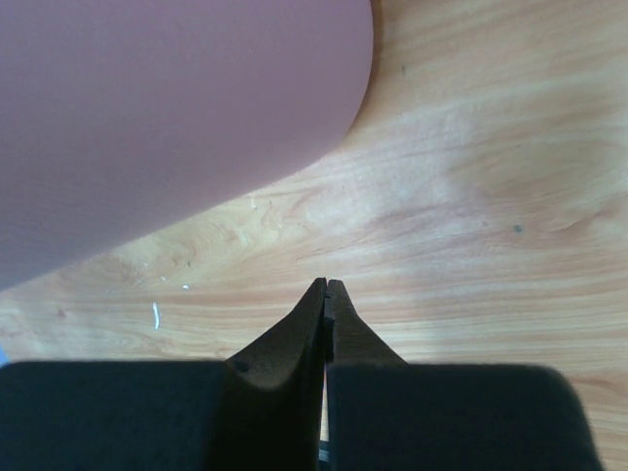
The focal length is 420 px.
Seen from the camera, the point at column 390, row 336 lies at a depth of 24 centimetres.
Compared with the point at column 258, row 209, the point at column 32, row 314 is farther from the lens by 33 centimetres.
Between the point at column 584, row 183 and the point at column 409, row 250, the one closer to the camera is the point at column 584, row 183.
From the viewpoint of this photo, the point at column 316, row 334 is 9 centimetres away.
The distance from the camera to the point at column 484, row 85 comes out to 16 centimetres.
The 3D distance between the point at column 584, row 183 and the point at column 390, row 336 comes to 13 centimetres.
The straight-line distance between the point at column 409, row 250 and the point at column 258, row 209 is 10 centimetres.
